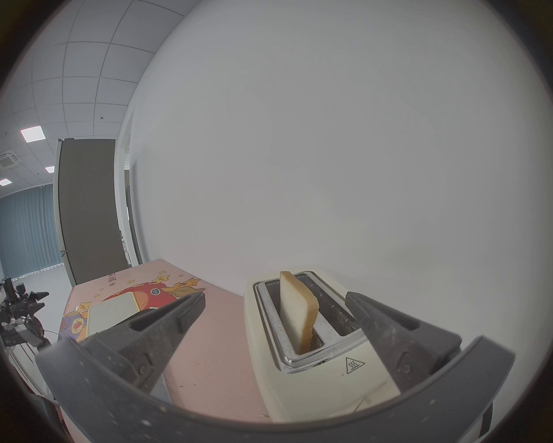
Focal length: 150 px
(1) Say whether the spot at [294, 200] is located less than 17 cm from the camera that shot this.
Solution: no
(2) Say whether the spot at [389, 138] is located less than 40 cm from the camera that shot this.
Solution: yes
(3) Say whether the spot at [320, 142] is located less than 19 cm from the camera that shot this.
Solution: no
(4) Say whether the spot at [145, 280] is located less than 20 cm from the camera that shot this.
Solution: no
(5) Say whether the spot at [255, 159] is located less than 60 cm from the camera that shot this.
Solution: yes
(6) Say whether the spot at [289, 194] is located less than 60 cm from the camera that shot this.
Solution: yes
